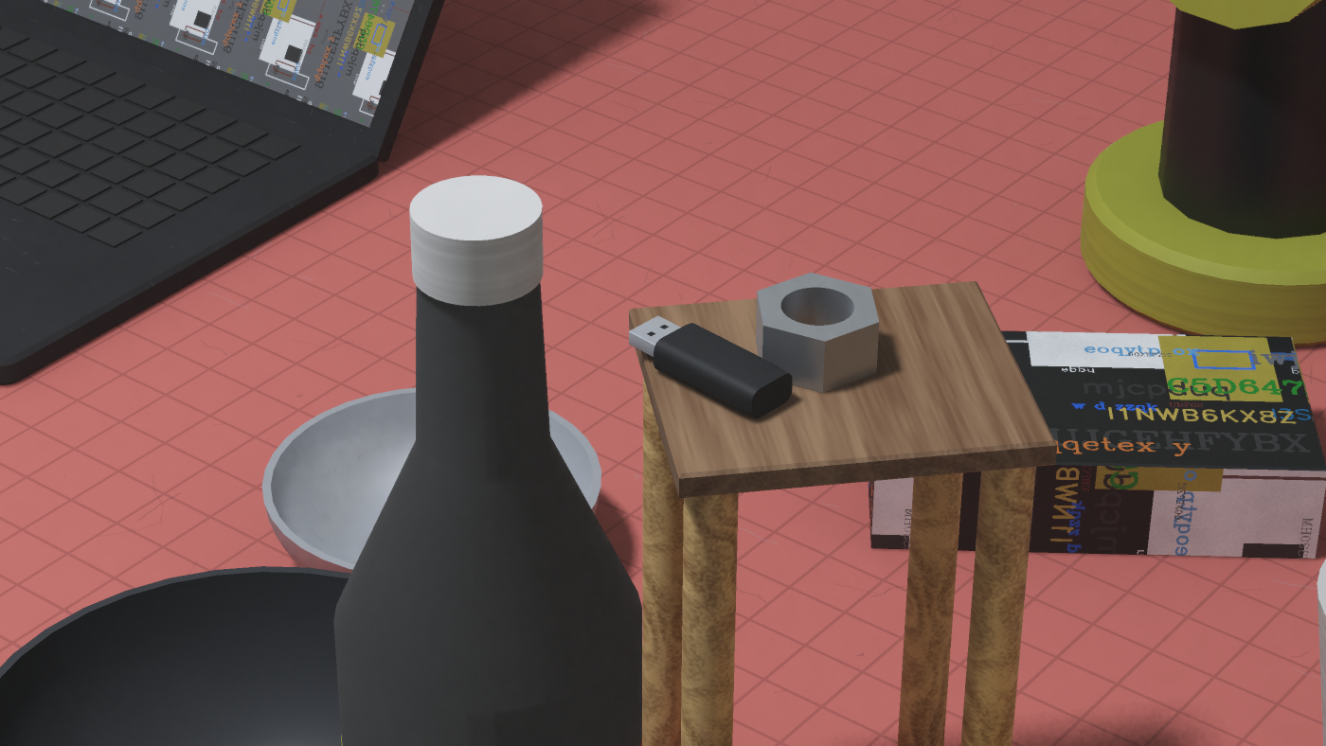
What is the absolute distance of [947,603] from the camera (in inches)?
36.76

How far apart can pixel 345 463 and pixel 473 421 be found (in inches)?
16.12

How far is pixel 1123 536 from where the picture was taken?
1.084 meters

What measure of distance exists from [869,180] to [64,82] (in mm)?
365

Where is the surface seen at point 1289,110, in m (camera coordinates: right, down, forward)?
(0.243, -0.102, 1.180)

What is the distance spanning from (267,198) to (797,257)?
0.225 m

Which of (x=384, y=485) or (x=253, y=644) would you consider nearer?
(x=253, y=644)

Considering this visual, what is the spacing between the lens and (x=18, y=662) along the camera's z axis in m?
0.929

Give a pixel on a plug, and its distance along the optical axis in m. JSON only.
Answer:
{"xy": [713, 366], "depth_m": 0.829}

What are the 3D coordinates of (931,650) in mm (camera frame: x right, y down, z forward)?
(83, 86, 941)

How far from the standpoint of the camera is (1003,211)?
130.0 cm

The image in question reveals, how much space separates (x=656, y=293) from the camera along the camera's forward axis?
4.071 feet

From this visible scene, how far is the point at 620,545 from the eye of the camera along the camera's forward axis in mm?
1092

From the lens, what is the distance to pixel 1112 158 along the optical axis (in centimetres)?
126.7

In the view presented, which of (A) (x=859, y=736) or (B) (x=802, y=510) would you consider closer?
(A) (x=859, y=736)

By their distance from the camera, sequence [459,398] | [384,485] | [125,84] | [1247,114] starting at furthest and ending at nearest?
1. [125,84]
2. [1247,114]
3. [384,485]
4. [459,398]

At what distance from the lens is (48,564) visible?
1080 millimetres

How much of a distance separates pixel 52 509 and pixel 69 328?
109 millimetres
